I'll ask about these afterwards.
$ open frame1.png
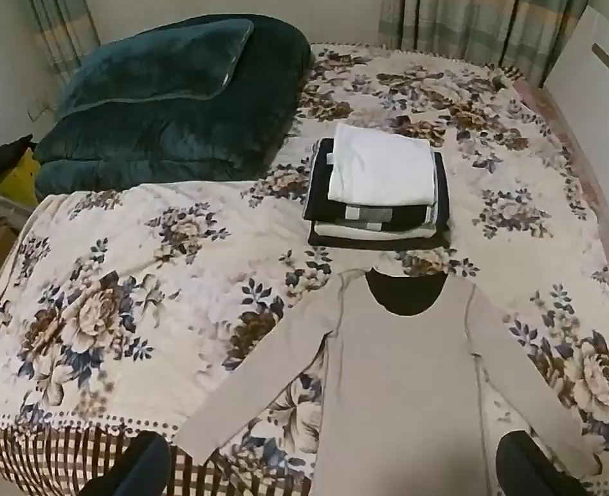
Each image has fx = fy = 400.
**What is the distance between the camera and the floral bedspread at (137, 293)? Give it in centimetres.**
approx. 81.6 centimeters

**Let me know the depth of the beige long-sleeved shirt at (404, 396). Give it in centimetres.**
approx. 64.6 centimeters

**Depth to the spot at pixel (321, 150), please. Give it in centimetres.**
approx. 80.9 centimeters

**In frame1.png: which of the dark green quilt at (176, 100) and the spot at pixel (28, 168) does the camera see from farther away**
the spot at pixel (28, 168)

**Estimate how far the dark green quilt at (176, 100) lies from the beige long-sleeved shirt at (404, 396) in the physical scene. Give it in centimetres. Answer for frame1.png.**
approx. 96.3 centimeters

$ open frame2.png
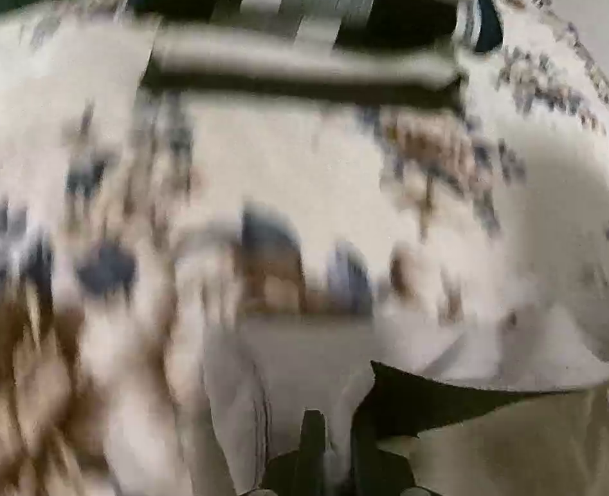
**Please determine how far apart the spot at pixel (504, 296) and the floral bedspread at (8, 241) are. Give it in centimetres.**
approx. 38.1 centimeters

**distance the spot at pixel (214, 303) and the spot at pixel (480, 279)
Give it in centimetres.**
approx. 20.5 centimeters

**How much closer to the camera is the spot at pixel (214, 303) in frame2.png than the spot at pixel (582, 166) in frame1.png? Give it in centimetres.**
77.8 centimeters

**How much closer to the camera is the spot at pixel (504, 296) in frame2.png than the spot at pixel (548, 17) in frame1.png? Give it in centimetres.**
94.7 centimeters

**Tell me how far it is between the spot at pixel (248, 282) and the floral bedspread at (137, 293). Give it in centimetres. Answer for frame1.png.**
approx. 25.5 centimeters

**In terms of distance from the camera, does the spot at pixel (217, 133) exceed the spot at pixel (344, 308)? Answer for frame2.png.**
yes

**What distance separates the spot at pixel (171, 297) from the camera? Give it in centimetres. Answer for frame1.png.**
approx. 80.3 centimeters

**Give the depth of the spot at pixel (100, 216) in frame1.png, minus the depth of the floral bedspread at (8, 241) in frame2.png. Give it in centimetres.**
75.8 centimeters

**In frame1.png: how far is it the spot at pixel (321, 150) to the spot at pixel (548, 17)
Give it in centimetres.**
approx. 133.4 centimeters

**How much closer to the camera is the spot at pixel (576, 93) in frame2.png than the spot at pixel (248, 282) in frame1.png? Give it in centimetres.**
32.2 centimeters

